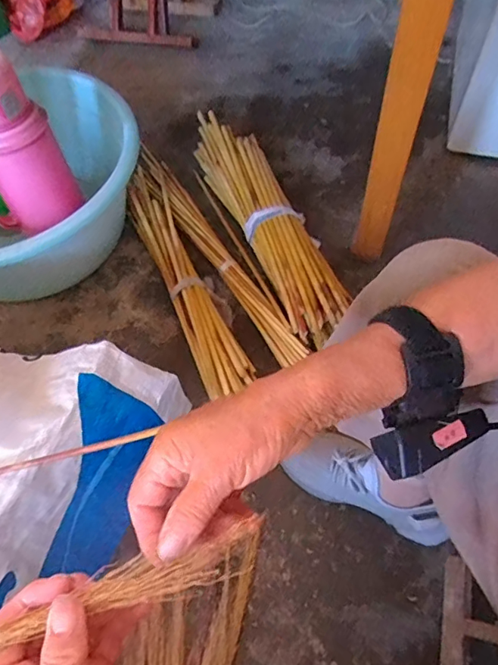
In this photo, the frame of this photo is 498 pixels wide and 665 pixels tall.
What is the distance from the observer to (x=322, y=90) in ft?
3.571

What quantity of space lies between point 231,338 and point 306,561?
338mm

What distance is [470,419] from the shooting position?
318 millimetres

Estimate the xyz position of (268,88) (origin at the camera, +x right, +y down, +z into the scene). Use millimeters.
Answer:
(44, -553, 1115)

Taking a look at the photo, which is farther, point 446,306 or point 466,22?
point 466,22

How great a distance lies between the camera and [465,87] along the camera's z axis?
39.64 inches

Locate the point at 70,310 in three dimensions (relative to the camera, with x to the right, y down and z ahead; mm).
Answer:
(-317, -38, 869)

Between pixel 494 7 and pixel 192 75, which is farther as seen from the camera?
pixel 192 75

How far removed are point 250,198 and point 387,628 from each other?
2.233 feet

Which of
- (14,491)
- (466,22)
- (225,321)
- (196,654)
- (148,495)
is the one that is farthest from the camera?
(466,22)

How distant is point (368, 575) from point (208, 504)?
0.465m

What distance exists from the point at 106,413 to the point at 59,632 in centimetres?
26.9

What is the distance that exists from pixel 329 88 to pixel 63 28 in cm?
73.0

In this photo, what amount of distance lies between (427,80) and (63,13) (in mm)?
1080

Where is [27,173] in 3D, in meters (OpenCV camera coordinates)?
(-0.323, -0.233, 0.717)

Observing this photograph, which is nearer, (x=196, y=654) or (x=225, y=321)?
(x=196, y=654)

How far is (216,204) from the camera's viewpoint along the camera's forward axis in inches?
38.31

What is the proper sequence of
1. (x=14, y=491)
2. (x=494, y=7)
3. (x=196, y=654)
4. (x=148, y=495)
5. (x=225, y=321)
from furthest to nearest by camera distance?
(x=494, y=7) > (x=225, y=321) > (x=196, y=654) > (x=14, y=491) > (x=148, y=495)

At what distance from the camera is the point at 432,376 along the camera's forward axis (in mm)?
288

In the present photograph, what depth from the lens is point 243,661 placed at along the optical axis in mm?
592

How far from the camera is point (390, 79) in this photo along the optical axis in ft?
1.992

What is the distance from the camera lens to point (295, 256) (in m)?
0.805

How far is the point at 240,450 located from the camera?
0.256 meters
